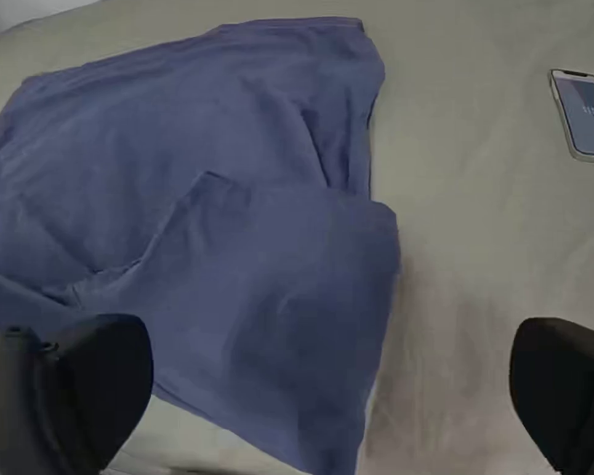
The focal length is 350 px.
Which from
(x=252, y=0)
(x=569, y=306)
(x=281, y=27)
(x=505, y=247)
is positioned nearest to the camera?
(x=569, y=306)

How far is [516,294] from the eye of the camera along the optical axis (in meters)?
0.203

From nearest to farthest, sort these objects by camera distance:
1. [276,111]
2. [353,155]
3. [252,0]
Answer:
1. [353,155]
2. [276,111]
3. [252,0]

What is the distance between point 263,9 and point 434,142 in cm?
44.0

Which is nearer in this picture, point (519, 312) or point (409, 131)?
point (519, 312)

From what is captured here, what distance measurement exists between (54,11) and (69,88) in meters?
1.101

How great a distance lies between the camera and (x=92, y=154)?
13.34 inches

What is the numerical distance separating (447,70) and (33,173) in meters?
0.499

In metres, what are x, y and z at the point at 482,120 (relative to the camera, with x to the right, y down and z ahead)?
(0.176, -0.105, 0.286)

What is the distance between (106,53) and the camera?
0.525 metres

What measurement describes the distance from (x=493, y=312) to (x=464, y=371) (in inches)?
1.71

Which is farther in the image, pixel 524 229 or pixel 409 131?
pixel 409 131

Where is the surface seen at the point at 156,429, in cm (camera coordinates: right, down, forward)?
(-9.4, 13.1, 20.5)

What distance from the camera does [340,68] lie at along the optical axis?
13.47 inches

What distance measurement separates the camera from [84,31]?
68.6cm

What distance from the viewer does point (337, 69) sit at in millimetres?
343

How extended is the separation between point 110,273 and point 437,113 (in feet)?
1.074

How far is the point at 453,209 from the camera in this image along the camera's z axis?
24.6 cm

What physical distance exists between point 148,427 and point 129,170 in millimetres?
231

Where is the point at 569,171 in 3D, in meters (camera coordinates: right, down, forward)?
(0.235, -0.045, 0.238)

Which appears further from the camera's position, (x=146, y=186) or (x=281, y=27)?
(x=281, y=27)

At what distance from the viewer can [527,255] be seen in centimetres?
21.4

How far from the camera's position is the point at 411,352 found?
203mm
